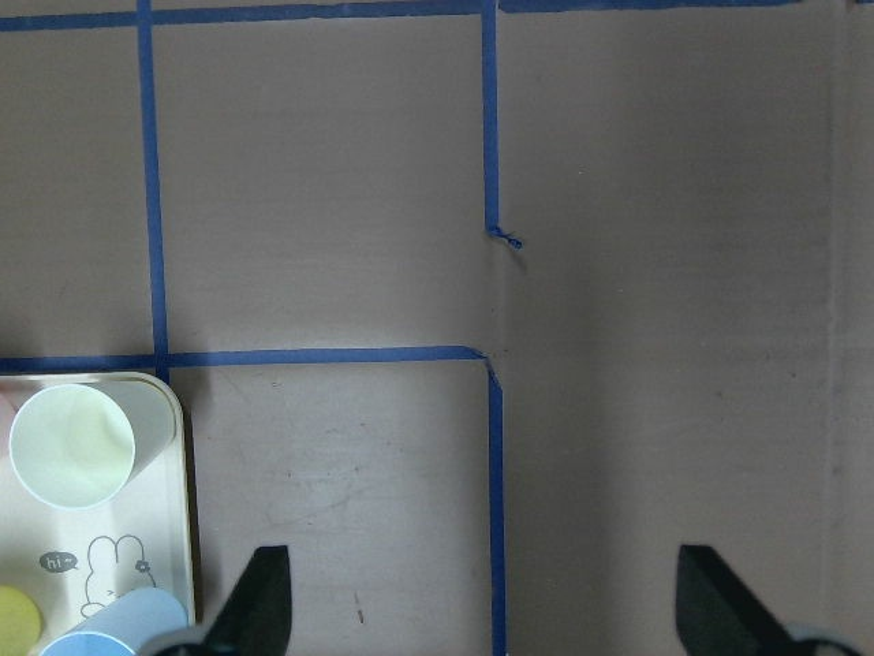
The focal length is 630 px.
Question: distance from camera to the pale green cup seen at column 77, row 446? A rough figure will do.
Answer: 436 millimeters.

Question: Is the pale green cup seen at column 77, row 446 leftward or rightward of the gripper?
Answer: The pale green cup seen at column 77, row 446? left.

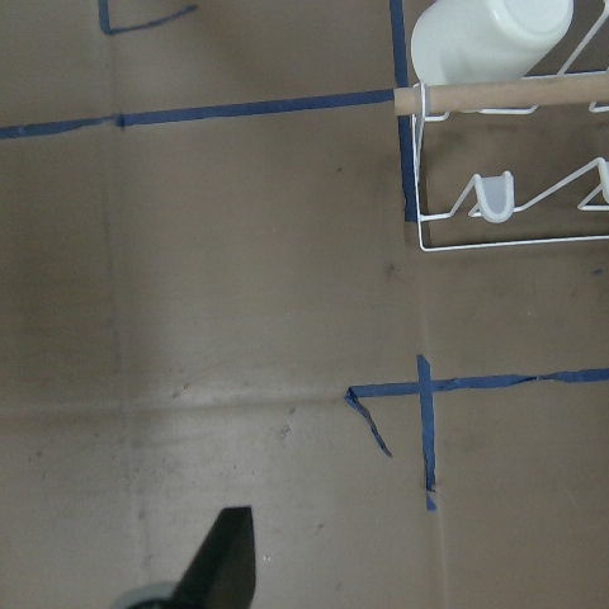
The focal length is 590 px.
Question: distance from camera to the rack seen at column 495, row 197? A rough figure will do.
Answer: 315 millimeters.

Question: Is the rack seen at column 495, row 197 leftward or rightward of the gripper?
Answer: The rack seen at column 495, row 197? right.

